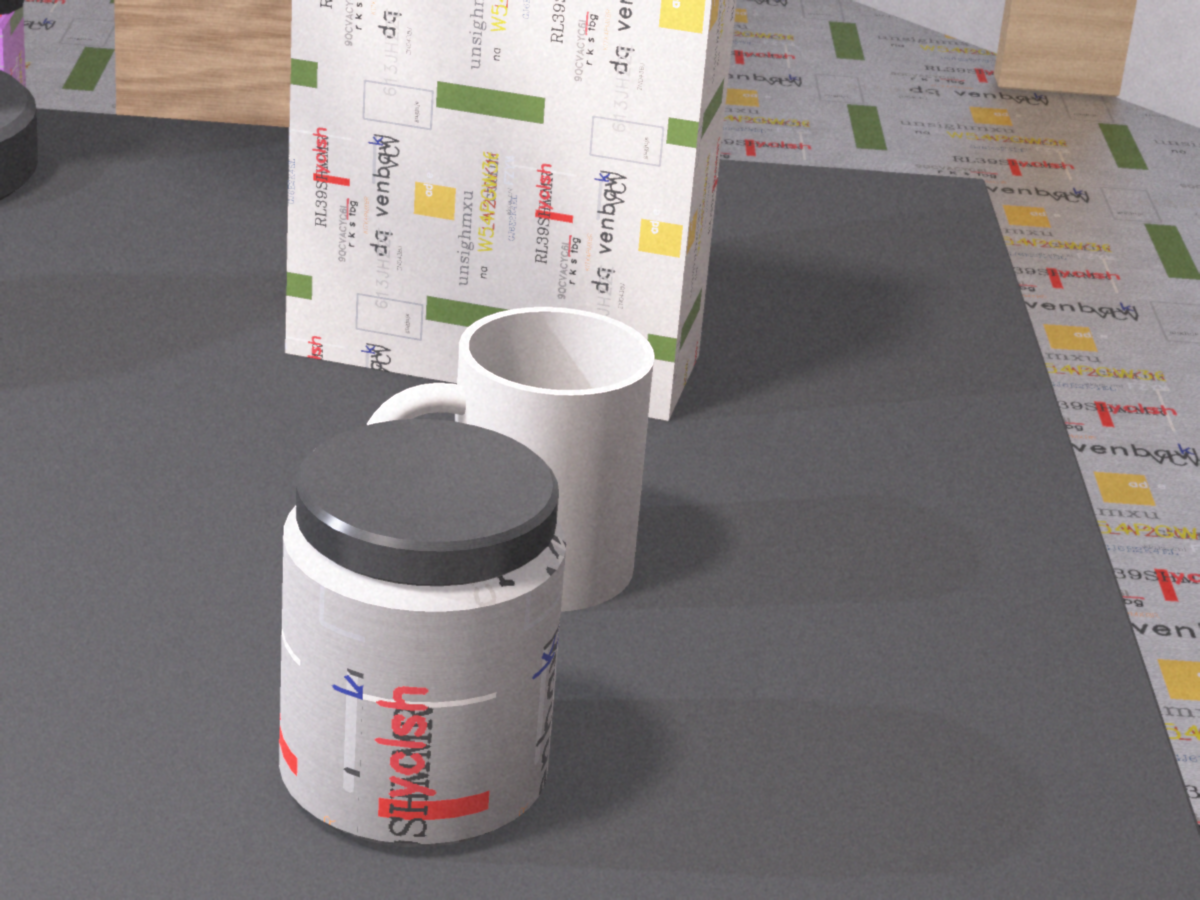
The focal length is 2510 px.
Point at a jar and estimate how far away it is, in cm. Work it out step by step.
Pixel: (420, 631)
Opposite edges: (418, 846), (427, 419)
Span in the image = sqrt((427 - 418)^2 + (846 - 419)^2) = 427 px
Actual span: about 13.0 cm
Distance = focal length * actual span / span in the image = 2510 * 13.0 / 427 = 76.4 cm
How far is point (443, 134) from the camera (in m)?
0.986
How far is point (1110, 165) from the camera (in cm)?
332.0
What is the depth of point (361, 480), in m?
0.740
